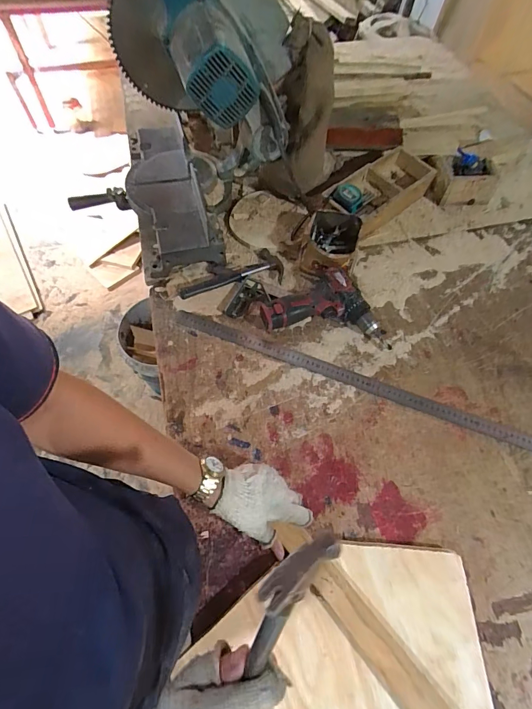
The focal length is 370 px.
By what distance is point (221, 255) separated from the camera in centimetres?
79.4

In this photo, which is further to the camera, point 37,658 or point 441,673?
point 441,673

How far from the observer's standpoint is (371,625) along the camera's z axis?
0.48m

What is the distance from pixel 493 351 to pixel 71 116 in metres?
2.51

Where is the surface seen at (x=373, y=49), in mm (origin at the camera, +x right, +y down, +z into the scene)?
(334, -942, 1152)

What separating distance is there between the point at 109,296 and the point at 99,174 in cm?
80.2

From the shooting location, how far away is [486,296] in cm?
78.6

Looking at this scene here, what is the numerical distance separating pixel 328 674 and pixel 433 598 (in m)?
0.17

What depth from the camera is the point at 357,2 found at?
6.169 ft

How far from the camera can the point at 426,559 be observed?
53.6 cm

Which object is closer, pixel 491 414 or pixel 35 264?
pixel 491 414

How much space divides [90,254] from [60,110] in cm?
91.3

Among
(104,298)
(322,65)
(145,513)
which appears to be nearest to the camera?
(145,513)

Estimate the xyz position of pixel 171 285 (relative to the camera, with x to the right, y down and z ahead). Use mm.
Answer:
(-200, -147, 792)

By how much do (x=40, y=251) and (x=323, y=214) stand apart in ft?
5.03

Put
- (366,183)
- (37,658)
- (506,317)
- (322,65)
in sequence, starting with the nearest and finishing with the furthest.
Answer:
1. (37,658)
2. (322,65)
3. (506,317)
4. (366,183)

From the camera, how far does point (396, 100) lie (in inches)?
37.44

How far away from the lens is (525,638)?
1.678ft

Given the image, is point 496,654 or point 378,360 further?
point 378,360

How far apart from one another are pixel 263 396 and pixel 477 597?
1.424 feet

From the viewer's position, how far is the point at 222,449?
0.63m

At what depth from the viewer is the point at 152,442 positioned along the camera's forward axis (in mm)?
449

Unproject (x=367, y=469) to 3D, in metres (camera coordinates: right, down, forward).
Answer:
(0.168, 0.190, 0.617)
